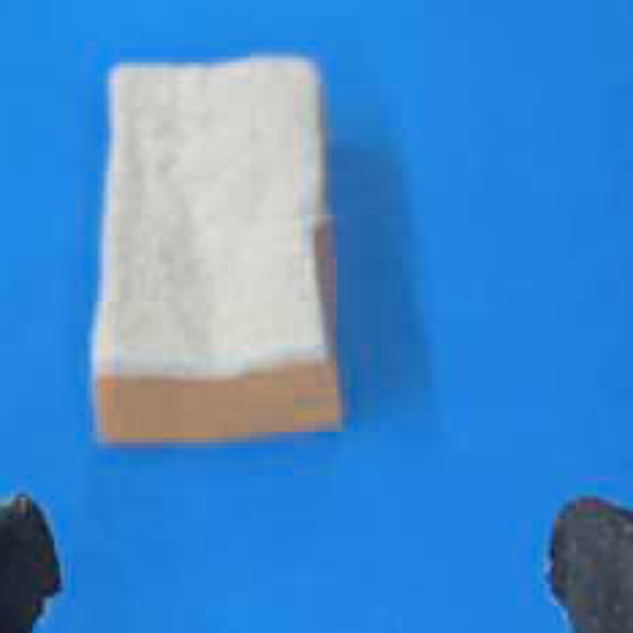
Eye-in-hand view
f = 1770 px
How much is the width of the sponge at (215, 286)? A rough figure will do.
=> about 55 mm
